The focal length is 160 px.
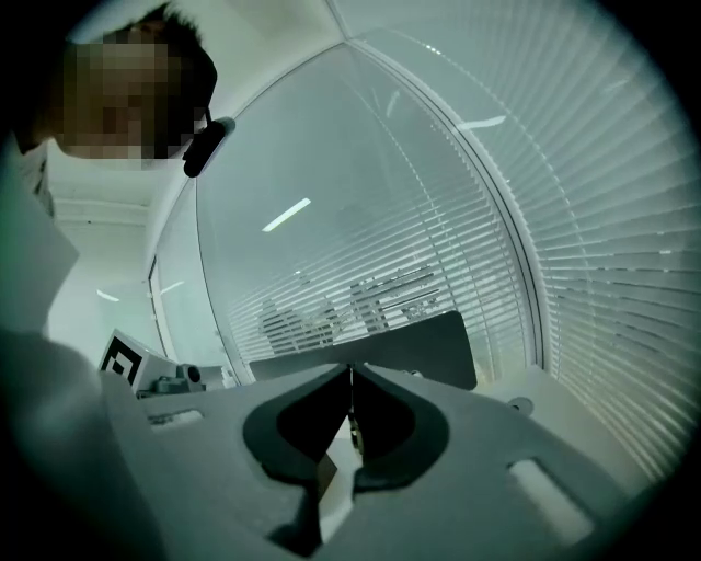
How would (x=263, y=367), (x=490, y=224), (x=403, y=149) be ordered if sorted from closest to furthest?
(x=490, y=224)
(x=403, y=149)
(x=263, y=367)

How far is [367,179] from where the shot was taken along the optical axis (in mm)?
436

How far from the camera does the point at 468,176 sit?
0.344 metres

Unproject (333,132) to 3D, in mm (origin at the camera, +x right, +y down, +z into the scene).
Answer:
(-58, -506, 455)

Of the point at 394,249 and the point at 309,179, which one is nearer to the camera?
the point at 394,249

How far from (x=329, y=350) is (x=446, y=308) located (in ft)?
1.134

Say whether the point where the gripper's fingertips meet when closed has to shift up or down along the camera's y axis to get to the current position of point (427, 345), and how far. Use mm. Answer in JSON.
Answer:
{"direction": "down", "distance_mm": 111}

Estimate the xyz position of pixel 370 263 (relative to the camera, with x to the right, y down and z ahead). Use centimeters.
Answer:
(5.6, -4.4, 45.0)

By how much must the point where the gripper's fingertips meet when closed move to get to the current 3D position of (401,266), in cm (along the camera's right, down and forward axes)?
(14.1, -8.7, 31.7)

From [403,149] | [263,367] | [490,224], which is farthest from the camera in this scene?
[263,367]

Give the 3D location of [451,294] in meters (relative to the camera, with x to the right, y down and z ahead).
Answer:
(0.260, 0.038, 0.385)

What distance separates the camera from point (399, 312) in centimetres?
42.9

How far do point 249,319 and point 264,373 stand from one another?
0.231 metres

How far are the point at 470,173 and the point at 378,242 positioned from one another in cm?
32.1

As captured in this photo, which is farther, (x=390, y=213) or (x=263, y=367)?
(x=263, y=367)

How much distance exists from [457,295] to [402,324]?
16.3cm

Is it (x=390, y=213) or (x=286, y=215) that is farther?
(x=286, y=215)

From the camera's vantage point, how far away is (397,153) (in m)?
0.401

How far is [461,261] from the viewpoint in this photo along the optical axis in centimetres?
37.3

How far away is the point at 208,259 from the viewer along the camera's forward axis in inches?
28.23

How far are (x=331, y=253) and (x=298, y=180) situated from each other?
0.295m

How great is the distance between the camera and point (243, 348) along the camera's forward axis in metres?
0.656

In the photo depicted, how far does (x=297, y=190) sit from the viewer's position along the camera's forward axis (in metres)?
0.513

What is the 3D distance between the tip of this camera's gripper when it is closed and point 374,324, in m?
0.359

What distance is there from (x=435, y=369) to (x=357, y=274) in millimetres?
329

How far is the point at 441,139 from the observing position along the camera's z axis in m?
0.353

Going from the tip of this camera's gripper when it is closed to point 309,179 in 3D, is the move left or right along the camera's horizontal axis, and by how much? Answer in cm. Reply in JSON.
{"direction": "left", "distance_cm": 13.0}
